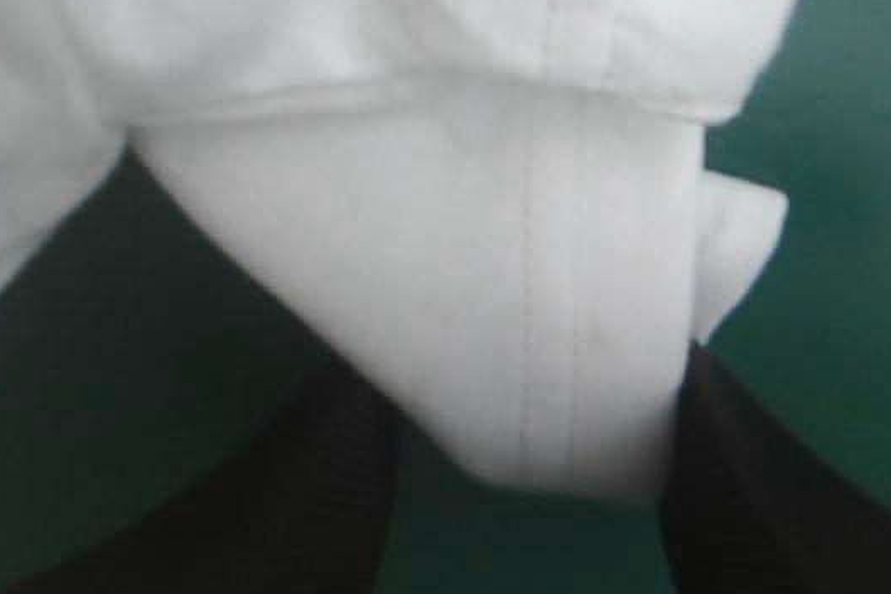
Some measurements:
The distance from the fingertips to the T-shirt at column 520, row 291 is 3.1 cm.
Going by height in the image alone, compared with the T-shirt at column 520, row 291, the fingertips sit lower.
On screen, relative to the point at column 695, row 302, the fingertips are lower.
